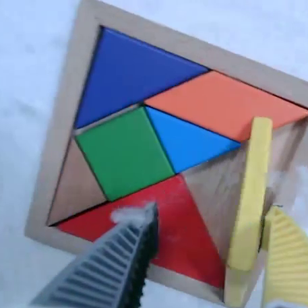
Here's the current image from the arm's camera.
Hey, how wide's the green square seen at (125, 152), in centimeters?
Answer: About 3.7 centimeters
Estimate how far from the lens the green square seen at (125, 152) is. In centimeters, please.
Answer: About 14.9 centimeters
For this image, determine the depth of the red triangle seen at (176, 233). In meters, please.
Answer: About 0.159 meters
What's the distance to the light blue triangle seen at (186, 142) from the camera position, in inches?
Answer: About 5.7 inches
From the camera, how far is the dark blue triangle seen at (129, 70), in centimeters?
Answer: About 14.1 centimeters
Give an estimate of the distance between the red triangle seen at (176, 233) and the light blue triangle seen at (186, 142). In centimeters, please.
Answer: About 4.9 centimeters
